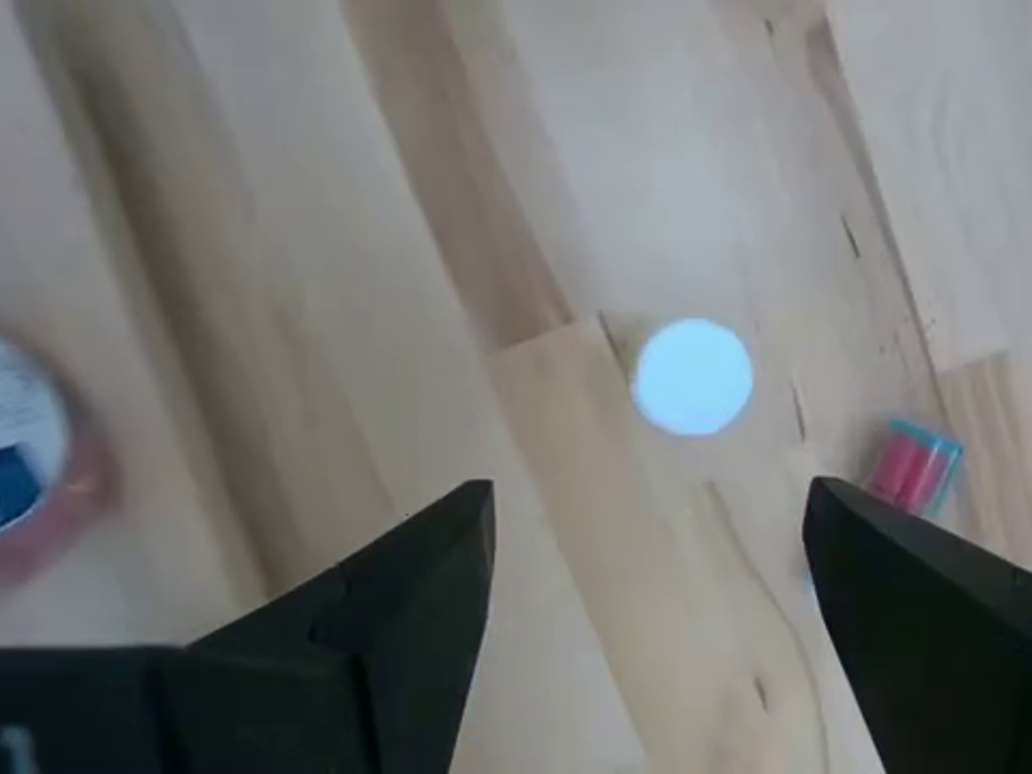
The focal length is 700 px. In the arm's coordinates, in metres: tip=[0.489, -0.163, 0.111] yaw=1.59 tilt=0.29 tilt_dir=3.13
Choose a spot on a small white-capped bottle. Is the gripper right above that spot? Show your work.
Small white-capped bottle: at (695, 377)
Going straight down, the gripper lands at: (619, 424)
Error right in the picture ≈ 0.013 m
Error up in the picture ≈ 0.019 m
Picture right, in the arm's axes = (cos(yaw), sin(yaw)) = (cos(1.59), sin(1.59)) = (-0.019, 1.000)
Picture up, in the arm's axes = (-sin(yaw), cos(yaw)) = (-1.000, -0.019)
Move = error right * picture right + error up * picture up = 0.013 * (-0.019, 1.000) + 0.019 * (-1.000, -0.019) = (-0.019, 0.013) m
Target = tip + move = (0.489, -0.163) + (-0.019, 0.013) = (0.470, -0.150) m
Distance to move = sqrt((-0.019)^2 + 0.013^2) = 0.023 m
Lined up (within 0.02 m)? 0.023 >= 0.02, so no
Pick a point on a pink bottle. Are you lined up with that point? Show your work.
Pink bottle: at (916, 465)
Going straight down, the gripper lands at: (619, 424)
Error right in the picture ≈ 0.091 m
Error up in the picture ≈ -0.012 m
Picture right, in the arm's axes = (cos(yaw), sin(yaw)) = (cos(1.59), sin(1.59)) = (-0.019, 1.000)
Picture up, in the arm's axes = (-sin(yaw), cos(yaw)) = (-1.000, -0.019)
Move = error right * picture right + error up * picture up = 0.091 * (-0.019, 1.000) + (-0.012) * (-1.000, -0.019) = (0.010, 0.091) m
Target = tip + move = (0.489, -0.163) + (0.010, 0.091) = (0.499, -0.072) m
Distance to move = sqrt(0.010^2 + 0.091^2) = 0.092 m
Lined up (within 0.02 m)? 0.092 >= 0.02, so no
